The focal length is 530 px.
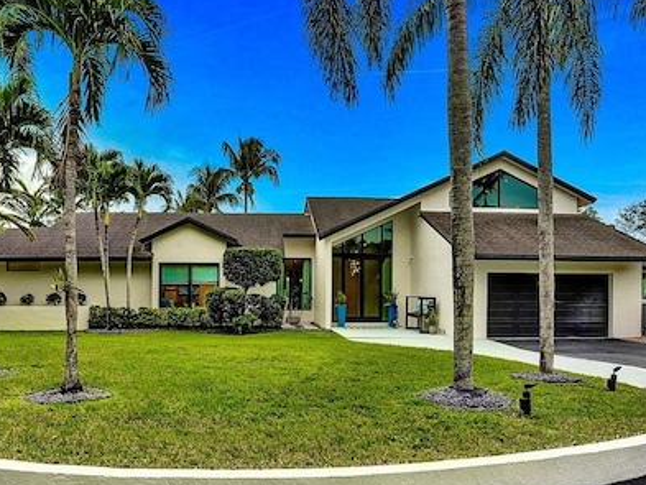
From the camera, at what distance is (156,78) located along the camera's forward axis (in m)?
8.67

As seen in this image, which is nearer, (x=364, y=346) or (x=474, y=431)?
(x=474, y=431)

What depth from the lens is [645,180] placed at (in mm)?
35755

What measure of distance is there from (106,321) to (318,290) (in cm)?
857

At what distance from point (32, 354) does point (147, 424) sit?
7.72 meters

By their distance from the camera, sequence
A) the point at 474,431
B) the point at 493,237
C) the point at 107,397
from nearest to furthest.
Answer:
the point at 474,431 → the point at 107,397 → the point at 493,237

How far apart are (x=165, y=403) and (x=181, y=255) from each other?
15183 mm

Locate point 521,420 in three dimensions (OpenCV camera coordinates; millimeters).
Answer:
(2357, 2149, 6656)

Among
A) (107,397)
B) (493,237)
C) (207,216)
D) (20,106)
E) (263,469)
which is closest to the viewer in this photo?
(263,469)

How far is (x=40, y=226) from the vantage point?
2391 centimetres

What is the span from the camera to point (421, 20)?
1111 centimetres

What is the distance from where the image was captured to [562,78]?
11.1 metres

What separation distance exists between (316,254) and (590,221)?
34.1 ft

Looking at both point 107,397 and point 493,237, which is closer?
point 107,397

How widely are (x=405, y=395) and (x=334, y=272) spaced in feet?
44.6

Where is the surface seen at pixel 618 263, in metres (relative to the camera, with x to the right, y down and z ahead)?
(9.68, 0.76, 19.03)

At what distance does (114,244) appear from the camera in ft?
71.5

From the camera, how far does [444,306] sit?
1808cm

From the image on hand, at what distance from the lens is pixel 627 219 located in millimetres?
41049

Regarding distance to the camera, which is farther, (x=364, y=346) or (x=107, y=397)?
(x=364, y=346)

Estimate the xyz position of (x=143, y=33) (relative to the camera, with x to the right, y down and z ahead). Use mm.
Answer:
(-2812, -3251, 8182)

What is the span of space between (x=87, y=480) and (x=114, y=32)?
637 centimetres

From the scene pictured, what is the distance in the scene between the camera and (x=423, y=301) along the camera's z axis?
19.0 m
